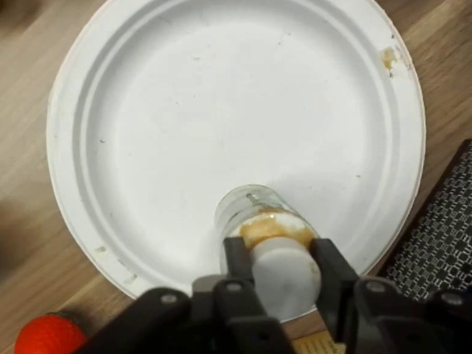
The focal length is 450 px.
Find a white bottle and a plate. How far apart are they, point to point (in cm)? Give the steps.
White bottle: pixel (257, 218), depth ≈ 17.4 cm
Plate: pixel (233, 86), depth ≈ 26.8 cm
Gap in the image plane ≈ 7.7 cm
Depth gap = 26.8 − 17.4 = 9.4 cm
Distance = √(gap in the image plane² + depth gap²) = √(7.7² + 9.4²) = 12.2 cm
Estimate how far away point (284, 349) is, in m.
0.093
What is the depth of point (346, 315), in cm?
13.4
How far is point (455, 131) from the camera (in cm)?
26.8
